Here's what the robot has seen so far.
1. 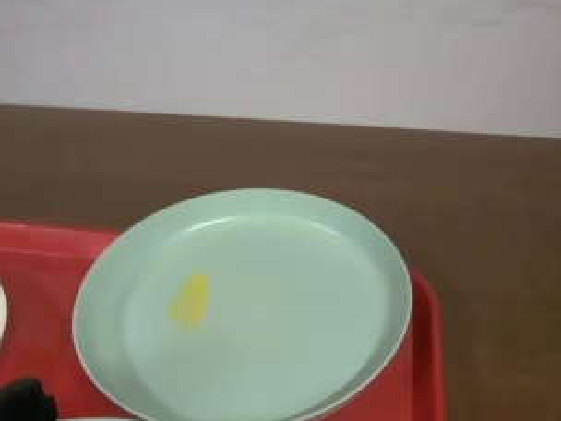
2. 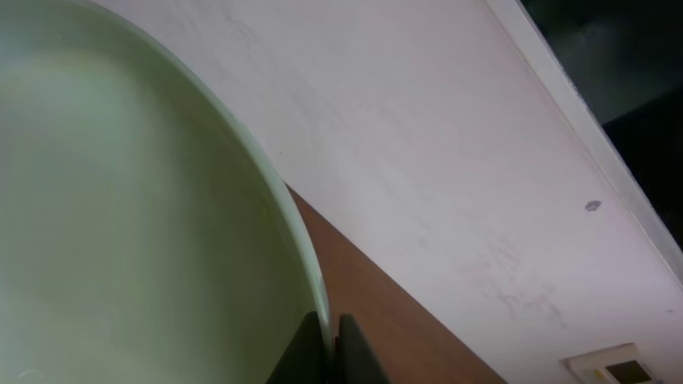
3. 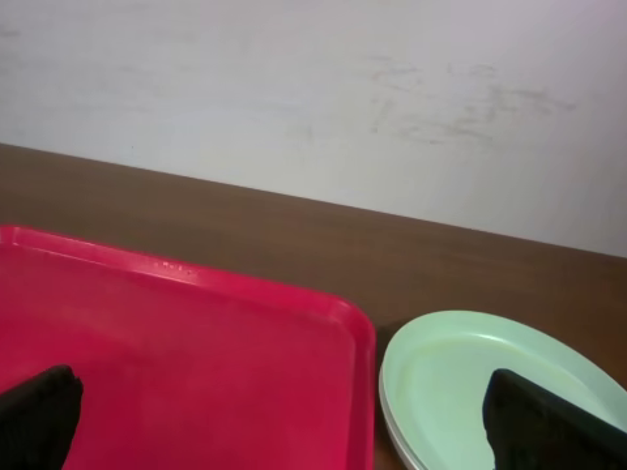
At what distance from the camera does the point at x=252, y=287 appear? 40.0 centimetres.
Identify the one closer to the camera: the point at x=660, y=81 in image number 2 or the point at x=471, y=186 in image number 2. The point at x=660, y=81 in image number 2.
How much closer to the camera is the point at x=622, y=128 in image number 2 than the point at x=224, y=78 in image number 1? 14.2 centimetres.
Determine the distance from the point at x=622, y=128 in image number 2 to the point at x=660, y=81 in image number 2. 6.2 centimetres.
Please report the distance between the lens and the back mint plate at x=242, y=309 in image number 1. 35.7 centimetres.
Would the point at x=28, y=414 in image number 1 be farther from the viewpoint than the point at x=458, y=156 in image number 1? No.
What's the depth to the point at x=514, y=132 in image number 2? 49.9 centimetres.
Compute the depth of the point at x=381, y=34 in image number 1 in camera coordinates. 56.7 centimetres.
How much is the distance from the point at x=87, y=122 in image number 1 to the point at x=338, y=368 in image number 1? 43.0 centimetres.
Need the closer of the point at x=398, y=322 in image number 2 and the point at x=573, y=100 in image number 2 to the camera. The point at x=573, y=100 in image number 2.
